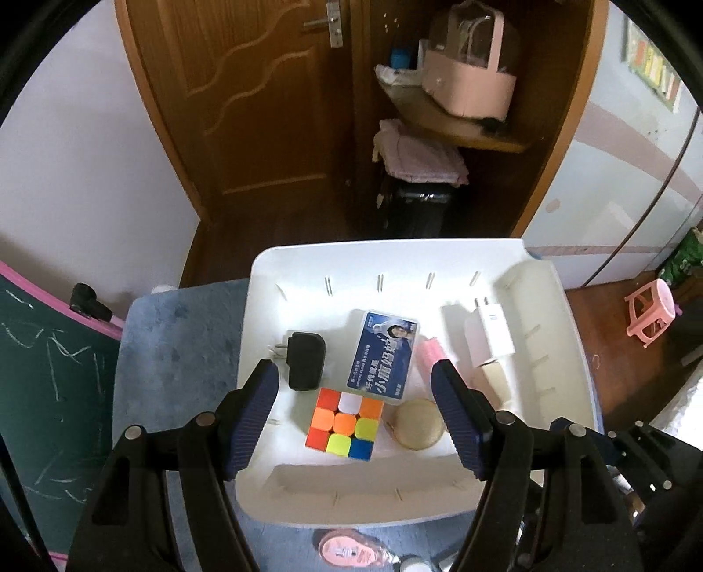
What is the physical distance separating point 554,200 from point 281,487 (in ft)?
2.655

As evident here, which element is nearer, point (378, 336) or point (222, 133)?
point (378, 336)

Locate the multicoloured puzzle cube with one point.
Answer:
(345, 422)

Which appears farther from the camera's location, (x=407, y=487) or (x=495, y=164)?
(x=495, y=164)

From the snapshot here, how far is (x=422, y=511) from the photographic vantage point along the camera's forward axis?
0.144 m

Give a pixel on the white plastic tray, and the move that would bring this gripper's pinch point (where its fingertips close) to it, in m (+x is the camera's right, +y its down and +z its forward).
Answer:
[566,351], offset (0.209, 0.021, 0.068)

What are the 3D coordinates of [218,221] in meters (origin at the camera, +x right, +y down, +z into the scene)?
(-0.695, -0.382, 1.248)

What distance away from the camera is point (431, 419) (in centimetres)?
22.7

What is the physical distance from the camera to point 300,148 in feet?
3.257

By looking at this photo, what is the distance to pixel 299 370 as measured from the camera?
248 millimetres

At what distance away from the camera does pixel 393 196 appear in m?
0.820

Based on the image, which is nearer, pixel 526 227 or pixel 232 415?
pixel 232 415

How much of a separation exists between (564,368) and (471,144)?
46.9cm

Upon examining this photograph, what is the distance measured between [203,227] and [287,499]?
136.4cm

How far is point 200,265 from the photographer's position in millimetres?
1118

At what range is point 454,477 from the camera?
8.15 inches

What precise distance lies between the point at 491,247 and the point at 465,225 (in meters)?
0.695

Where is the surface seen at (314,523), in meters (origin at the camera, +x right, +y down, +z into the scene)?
(-0.026, 0.155, 0.133)

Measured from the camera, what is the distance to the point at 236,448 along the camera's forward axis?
0.221 ft
